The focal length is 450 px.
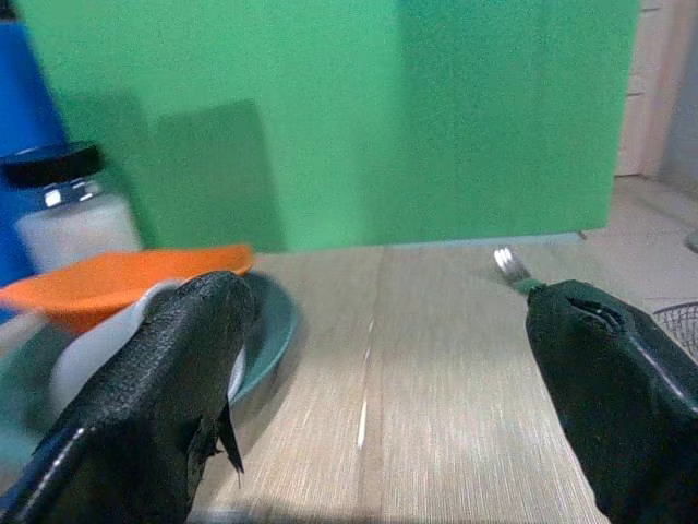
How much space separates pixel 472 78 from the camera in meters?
0.440

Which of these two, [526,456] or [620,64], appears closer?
[526,456]

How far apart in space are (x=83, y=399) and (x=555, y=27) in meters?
0.483

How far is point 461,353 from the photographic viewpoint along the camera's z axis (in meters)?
0.344

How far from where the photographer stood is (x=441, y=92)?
0.448 meters

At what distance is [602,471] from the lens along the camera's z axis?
0.075 m

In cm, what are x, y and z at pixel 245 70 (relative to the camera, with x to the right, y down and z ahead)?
(-10.9, -19.5, 44.8)

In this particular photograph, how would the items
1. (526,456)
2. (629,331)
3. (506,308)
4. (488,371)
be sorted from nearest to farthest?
1. (629,331)
2. (526,456)
3. (488,371)
4. (506,308)

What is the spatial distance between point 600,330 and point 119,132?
20.89 inches

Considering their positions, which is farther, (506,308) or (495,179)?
(495,179)

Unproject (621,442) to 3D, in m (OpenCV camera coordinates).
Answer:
(0.042, 0.028, 0.071)

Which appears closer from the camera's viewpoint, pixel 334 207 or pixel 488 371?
pixel 488 371

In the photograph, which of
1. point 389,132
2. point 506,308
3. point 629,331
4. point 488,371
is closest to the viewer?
point 629,331

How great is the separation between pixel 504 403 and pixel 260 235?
34.3 cm

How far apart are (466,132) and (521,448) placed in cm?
31.8

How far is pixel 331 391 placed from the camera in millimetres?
323

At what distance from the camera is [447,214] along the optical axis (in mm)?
508

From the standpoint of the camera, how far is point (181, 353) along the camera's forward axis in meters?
0.069

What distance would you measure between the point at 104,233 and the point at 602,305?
51.6 centimetres

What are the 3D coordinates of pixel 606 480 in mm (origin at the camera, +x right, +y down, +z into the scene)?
(42, 36, 74)

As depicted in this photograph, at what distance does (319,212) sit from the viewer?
1.694 feet

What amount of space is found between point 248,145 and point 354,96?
0.127m

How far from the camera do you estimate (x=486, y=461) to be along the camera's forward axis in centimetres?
25.9
